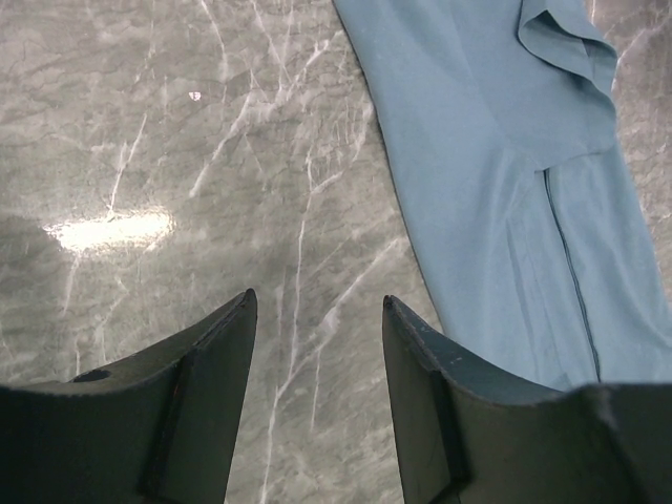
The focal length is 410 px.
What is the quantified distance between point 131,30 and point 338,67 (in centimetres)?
14.0

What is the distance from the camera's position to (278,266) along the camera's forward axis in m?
0.289

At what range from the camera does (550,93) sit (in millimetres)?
384

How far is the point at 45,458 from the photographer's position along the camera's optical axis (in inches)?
1.88

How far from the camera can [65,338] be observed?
0.792 ft

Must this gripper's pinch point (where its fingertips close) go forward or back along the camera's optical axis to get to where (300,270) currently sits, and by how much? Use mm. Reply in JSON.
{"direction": "forward", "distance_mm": 145}

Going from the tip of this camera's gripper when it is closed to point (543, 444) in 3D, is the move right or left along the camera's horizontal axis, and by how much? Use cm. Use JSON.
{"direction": "right", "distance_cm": 2.8}

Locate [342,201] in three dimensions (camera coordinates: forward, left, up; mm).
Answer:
(307, -6, 40)

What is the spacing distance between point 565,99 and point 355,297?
285 millimetres

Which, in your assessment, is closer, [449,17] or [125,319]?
[125,319]

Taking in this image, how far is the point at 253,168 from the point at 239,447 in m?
0.191

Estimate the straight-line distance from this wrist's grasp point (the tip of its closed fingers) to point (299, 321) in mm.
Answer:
149

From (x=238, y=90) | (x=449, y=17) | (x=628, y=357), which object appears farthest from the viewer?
(x=628, y=357)

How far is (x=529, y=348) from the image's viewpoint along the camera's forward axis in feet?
1.211

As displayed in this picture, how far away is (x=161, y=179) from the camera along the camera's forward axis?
0.859 feet

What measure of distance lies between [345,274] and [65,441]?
0.260 meters

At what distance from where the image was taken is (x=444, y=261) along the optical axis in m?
0.332

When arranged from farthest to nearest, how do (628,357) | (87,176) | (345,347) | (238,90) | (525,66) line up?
1. (628,357)
2. (525,66)
3. (345,347)
4. (238,90)
5. (87,176)

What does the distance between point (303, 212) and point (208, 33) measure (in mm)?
136

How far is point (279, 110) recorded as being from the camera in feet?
0.952

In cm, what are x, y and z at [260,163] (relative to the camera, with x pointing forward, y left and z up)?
(28.5, 5.1, 6.3)

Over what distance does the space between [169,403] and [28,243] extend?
0.221 meters

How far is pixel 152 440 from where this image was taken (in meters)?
0.067

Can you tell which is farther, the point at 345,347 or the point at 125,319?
the point at 345,347

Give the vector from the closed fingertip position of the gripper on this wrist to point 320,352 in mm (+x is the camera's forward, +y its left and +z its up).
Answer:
(150, 4, -53)

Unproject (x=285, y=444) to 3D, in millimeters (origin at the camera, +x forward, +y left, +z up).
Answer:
(290, 35, -135)
